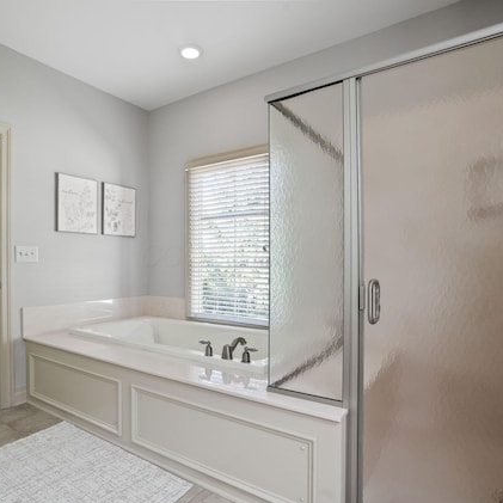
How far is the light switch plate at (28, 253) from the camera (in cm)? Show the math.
Edges: (14, 253), (38, 253)
Physical size: about 18.1 cm
Size in the image = 38 - 14 = 24 px
Focal length: about 360 px
Distance from the camera = focal length * physical size / size in the image = 360 * 18.1 / 24 = 271.5 cm
